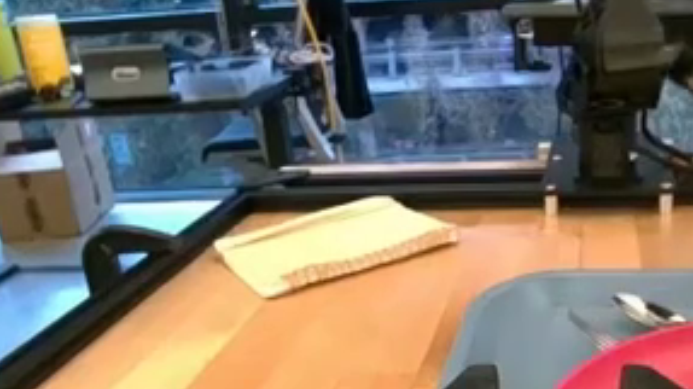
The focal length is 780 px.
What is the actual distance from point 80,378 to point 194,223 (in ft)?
0.903

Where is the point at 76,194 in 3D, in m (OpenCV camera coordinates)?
(-1.062, 0.010, 3.370)

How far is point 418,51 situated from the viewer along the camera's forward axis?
3328mm

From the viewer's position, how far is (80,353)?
2.017 ft

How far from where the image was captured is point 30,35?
2.320m

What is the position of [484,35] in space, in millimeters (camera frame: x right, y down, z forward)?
(573, -654, 3234)

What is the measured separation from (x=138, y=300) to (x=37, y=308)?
2.433 m

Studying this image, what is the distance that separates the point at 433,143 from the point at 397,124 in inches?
6.95

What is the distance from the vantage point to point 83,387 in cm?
56.2

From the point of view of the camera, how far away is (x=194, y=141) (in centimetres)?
353.5

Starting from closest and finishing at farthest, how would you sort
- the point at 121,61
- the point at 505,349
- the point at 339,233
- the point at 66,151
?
the point at 505,349 → the point at 339,233 → the point at 121,61 → the point at 66,151

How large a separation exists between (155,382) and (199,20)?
3.172 metres

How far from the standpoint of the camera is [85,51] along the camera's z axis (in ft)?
7.232

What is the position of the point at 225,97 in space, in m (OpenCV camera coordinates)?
(-0.304, -0.248, 2.163)

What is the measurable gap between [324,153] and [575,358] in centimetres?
217.2

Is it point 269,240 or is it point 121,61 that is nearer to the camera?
point 269,240

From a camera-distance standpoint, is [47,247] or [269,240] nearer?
[269,240]

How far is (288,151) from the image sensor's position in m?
2.482

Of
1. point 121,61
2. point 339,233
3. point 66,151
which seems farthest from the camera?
point 66,151

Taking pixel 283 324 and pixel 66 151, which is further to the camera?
pixel 66 151

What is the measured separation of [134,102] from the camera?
2169 mm

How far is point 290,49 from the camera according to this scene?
2.688m

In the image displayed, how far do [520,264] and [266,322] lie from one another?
0.223 meters
